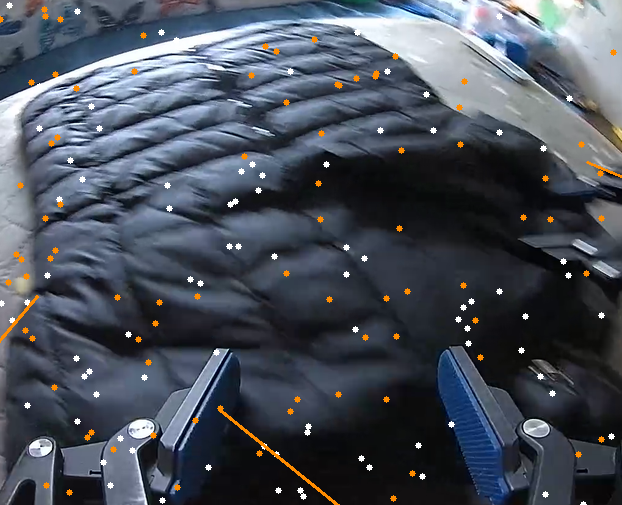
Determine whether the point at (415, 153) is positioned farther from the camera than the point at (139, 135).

no

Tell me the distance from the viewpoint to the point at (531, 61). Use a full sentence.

The point at (531, 61) has a depth from the camera of 1.573 meters.

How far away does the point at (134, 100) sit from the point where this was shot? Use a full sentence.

Seen from the camera, the point at (134, 100) lies at a depth of 0.323 meters.

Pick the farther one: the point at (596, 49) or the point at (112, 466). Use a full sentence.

Depth comparison of the point at (596, 49) and the point at (112, 466): the farther is the point at (596, 49).

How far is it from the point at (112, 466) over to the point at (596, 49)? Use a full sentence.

The point at (112, 466) and the point at (596, 49) are 2.356 meters apart.

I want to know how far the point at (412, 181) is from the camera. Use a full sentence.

Looking through the camera, the point at (412, 181) is about 0.237 meters away.

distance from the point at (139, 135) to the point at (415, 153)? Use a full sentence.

The estimated distance from the point at (415, 153) to the point at (139, 135) is 0.229 meters.

